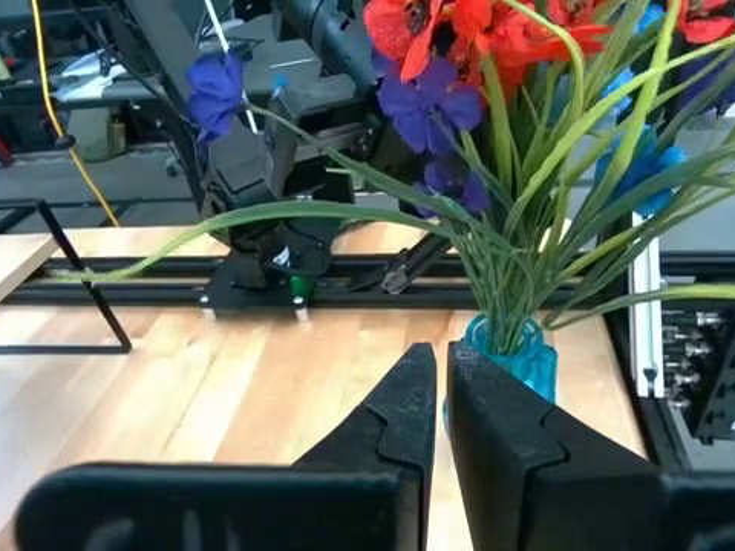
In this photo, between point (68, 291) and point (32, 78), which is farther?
point (32, 78)

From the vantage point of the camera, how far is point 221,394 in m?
0.46

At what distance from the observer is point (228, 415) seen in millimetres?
435

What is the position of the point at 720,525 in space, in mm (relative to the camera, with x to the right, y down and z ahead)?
(25, 18, 34)

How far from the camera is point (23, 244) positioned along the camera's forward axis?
0.42 m

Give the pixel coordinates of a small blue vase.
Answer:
(513, 363)

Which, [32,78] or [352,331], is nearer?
[352,331]

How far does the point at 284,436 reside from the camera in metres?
0.41

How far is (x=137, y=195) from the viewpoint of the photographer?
2.89 metres

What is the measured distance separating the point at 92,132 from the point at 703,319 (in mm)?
3712

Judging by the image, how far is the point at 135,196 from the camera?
2.87m

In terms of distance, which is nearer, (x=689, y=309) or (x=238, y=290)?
(x=689, y=309)

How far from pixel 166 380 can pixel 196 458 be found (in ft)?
0.35

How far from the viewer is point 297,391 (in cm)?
44.8

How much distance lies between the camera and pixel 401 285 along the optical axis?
50.2cm

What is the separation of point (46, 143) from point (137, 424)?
392.1 cm

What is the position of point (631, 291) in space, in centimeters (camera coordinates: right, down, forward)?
(22.2, 1.4, 40.9)

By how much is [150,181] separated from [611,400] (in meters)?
3.08
